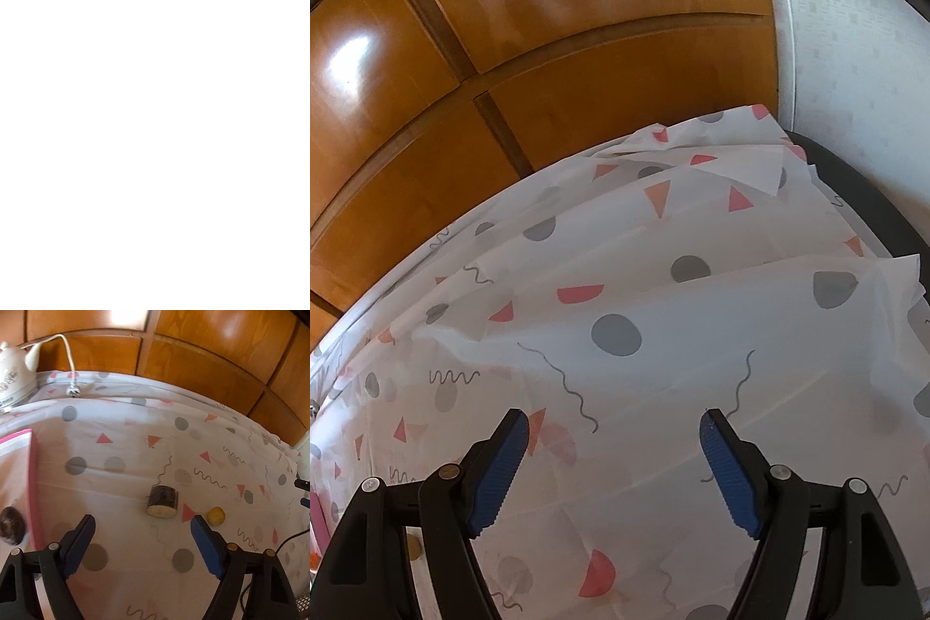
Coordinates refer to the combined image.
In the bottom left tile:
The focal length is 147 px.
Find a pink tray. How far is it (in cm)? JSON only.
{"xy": [33, 477], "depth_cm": 15.0}
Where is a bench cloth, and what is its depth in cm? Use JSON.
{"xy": [120, 443], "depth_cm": 22.6}
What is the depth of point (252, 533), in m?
0.189
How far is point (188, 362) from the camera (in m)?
0.282
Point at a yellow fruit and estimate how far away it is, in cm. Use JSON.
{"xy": [215, 516], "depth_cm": 17.3}
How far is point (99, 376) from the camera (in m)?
0.308
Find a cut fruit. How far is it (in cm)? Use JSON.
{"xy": [162, 505], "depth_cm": 15.3}
